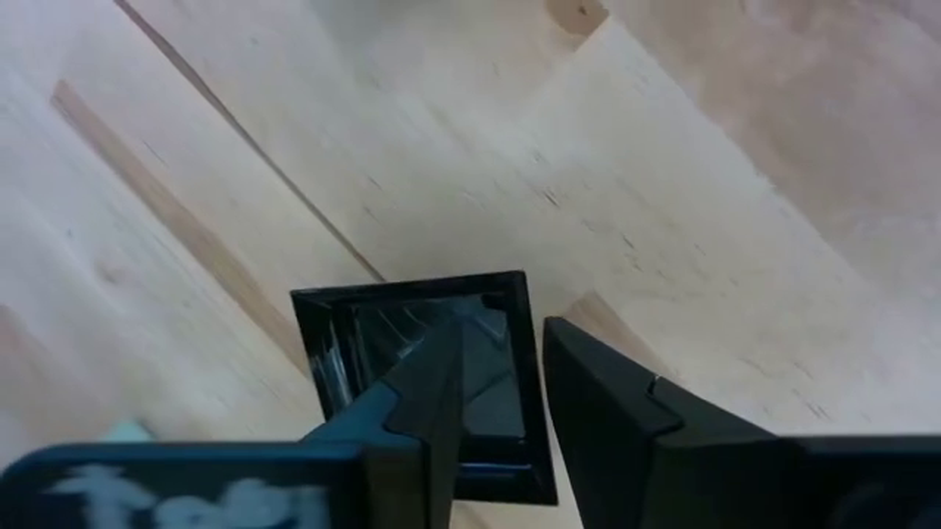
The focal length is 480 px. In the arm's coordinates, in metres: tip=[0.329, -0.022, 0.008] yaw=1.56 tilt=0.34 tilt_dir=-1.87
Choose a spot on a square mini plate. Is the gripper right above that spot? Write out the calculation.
Square mini plate: at (494, 376)
Going straight down, the gripper lands at: (526, 324)
Error right in the picture ≈ -0.007 m
Error up in the picture ≈ -0.014 m
Picture right, in the arm's axes = (cos(yaw), sin(yaw)) = (cos(1.56), sin(1.56)) = (0.011, 1.000)
Picture up, in the arm's axes = (-sin(yaw), cos(yaw)) = (-1.000, 0.011)
Move = error right · picture right + error up · picture up = -0.007 · (0.011, 1.000) + (-0.014) · (-1.000, 0.011) = (0.014, -0.007) m
Goal = tip + move = (0.329, -0.022) + (0.014, -0.007) = (0.343, -0.029) m
Distance to move = √(0.014² + (-0.007)²) = 0.016 m
Lined up (within 0.02 m)? 0.016 < 0.02, so yes
